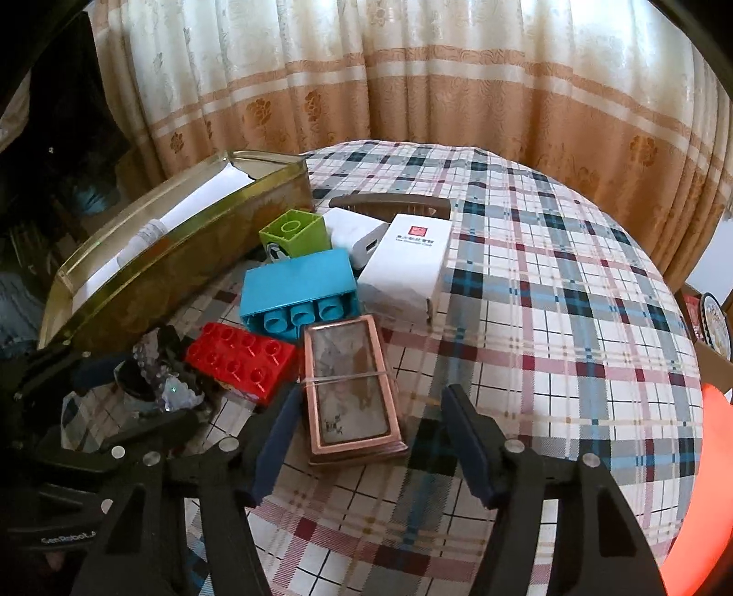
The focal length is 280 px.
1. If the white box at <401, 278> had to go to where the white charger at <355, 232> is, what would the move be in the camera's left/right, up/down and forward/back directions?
Left: 27 mm, up: 37 mm, forward: 38 mm
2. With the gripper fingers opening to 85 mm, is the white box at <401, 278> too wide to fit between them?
No
